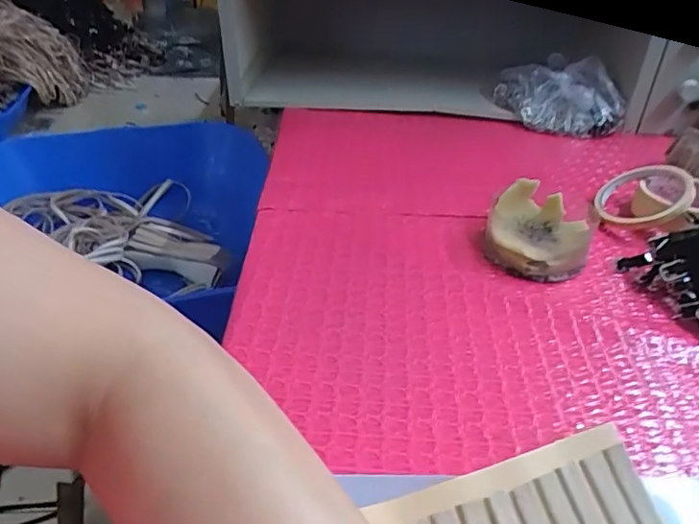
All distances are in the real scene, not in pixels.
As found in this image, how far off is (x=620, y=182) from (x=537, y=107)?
0.23m

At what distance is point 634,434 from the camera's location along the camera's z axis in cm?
35.5

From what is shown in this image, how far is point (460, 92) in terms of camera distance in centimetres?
114.0

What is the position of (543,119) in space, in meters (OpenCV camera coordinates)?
(0.274, -0.201, 0.773)

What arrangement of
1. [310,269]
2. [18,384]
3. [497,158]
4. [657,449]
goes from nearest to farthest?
[18,384]
[657,449]
[310,269]
[497,158]

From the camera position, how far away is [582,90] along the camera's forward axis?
75.5 centimetres

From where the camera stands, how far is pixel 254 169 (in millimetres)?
1081

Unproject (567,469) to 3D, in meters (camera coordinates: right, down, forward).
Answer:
(0.103, 0.098, 0.258)

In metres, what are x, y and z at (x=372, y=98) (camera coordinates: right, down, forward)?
(0.044, -0.323, 1.079)

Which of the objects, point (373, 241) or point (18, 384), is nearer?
point (18, 384)

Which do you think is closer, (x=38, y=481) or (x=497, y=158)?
(x=497, y=158)

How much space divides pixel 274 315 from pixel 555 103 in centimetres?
55.4

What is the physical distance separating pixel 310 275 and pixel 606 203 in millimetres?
343

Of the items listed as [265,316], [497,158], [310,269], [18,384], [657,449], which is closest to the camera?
[18,384]

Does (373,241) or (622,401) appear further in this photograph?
(373,241)

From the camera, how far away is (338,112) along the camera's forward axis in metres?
0.82

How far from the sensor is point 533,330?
0.43 m

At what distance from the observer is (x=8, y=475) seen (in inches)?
43.31

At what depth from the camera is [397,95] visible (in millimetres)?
1076

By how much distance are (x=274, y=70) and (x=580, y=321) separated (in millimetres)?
844

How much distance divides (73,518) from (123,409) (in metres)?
0.96

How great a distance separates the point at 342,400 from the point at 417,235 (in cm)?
21.6

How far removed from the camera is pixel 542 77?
767 millimetres
